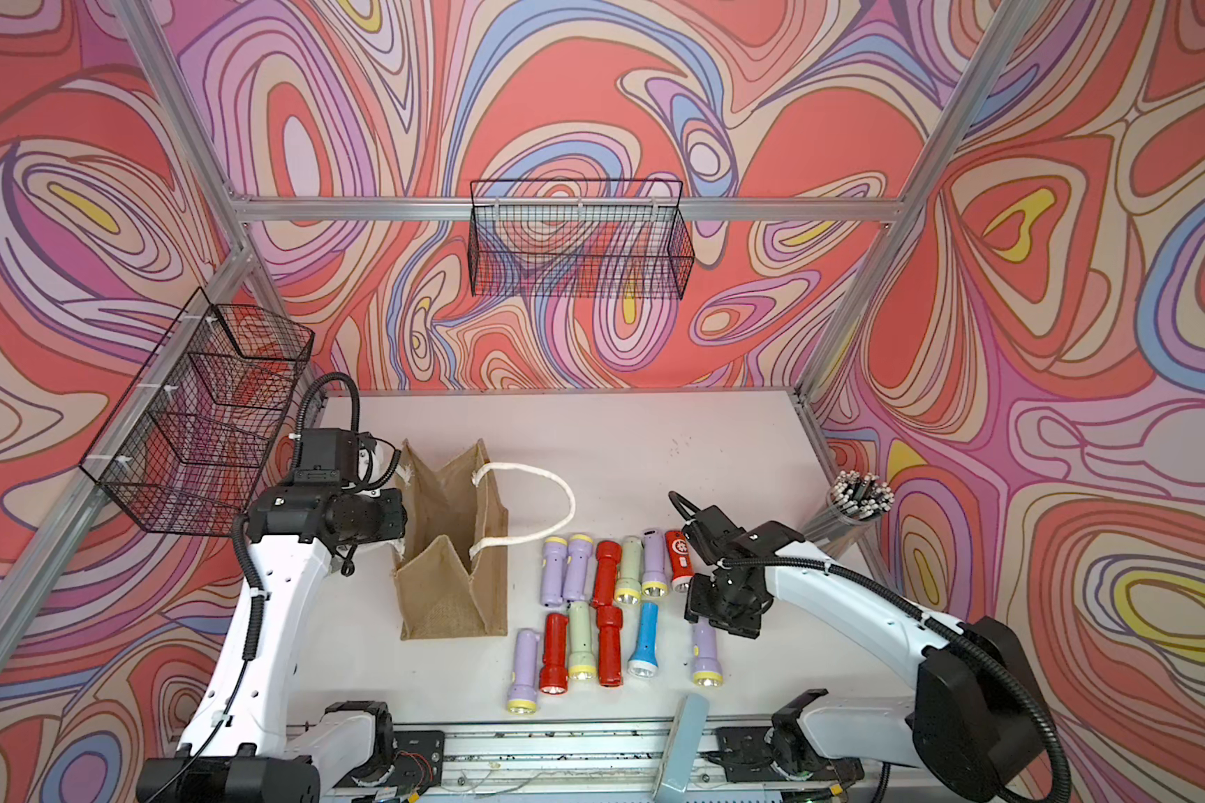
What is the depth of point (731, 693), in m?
0.812
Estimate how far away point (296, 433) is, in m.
0.574
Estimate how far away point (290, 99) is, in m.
0.794
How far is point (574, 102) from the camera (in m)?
0.813
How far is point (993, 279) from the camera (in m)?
0.745
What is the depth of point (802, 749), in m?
0.646
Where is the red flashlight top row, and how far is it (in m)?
(609, 554), 0.925 m
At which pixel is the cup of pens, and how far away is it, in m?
(859, 494), 0.864 m
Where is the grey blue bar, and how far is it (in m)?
(688, 729), 0.732 m
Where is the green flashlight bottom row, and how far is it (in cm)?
(581, 619), 85.1 cm
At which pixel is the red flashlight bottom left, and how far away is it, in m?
(553, 681), 0.796 m
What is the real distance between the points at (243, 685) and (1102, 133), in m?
1.069
